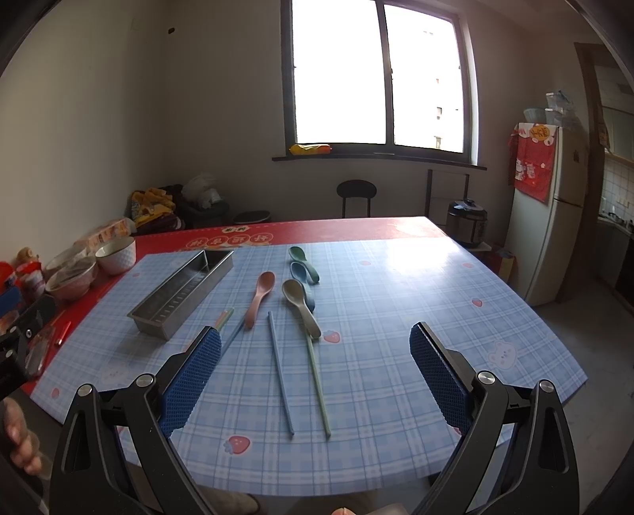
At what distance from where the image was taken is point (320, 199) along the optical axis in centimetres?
153.1

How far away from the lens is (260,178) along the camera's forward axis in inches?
57.55

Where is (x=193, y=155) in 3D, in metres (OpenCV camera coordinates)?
(-0.778, -0.710, 1.359)

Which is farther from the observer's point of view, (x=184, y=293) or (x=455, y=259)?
(x=455, y=259)

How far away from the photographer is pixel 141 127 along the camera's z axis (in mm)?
1035

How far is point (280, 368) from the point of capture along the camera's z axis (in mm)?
304

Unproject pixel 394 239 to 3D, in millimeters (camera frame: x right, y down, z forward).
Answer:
(239, -70, 684)

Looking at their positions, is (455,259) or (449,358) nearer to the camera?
(449,358)

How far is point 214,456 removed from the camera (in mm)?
188

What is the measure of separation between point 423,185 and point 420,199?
0.334ft

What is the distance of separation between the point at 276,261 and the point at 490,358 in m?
0.498

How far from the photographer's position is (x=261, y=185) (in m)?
1.478

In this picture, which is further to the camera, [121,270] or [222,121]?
[222,121]

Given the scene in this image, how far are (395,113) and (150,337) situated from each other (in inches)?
71.78

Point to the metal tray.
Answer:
(182, 295)

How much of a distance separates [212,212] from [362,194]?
89.6cm

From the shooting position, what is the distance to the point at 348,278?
51.1 centimetres

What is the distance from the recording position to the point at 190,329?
379 mm
